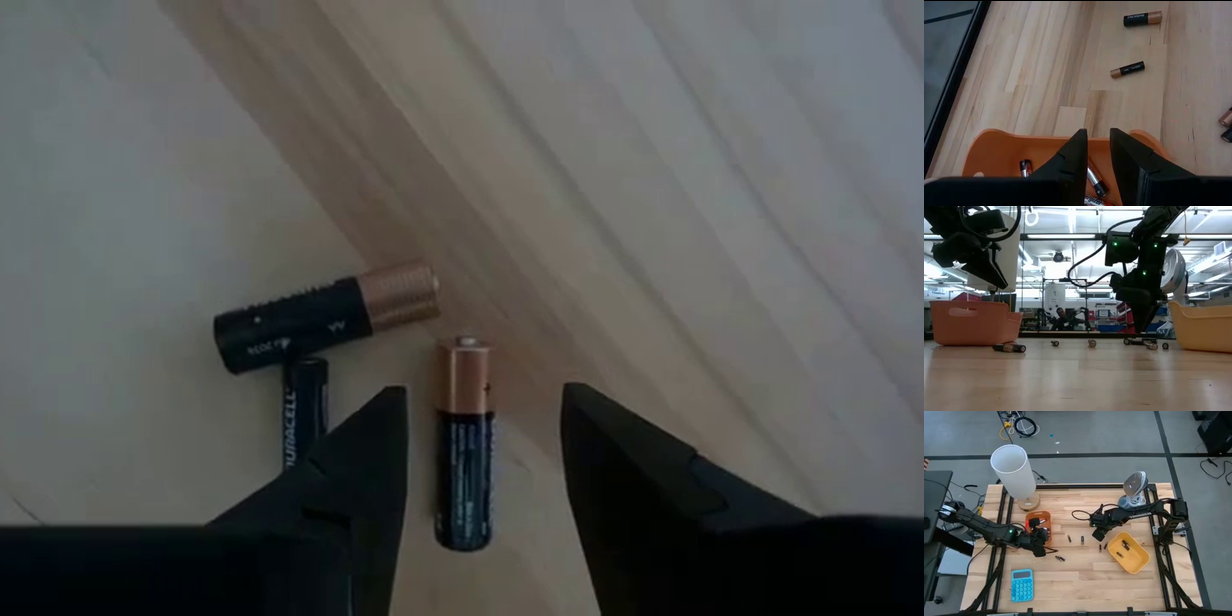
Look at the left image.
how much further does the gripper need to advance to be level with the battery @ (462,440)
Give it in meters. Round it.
0.01
